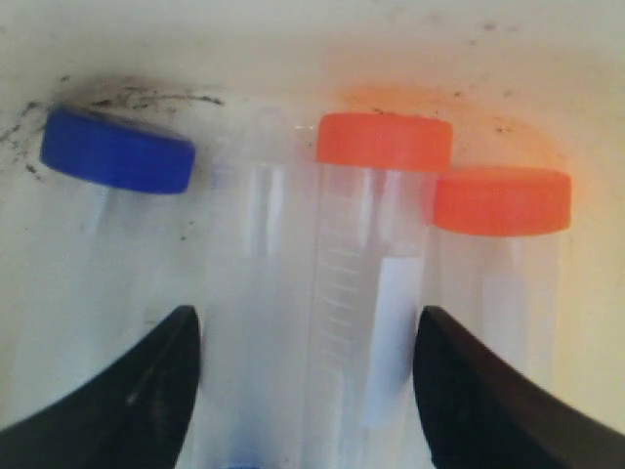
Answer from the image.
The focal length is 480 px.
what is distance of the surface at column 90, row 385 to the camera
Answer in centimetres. Estimated at 8.1 centimetres.
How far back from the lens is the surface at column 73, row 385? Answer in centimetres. Roughly 13.7 centimetres from the viewpoint.
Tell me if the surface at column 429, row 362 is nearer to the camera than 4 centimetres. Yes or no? No.
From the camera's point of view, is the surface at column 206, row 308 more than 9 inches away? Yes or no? No.
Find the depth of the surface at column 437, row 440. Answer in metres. I'd say 0.104 metres.
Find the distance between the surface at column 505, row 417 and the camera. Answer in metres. Maybe 0.075 metres.
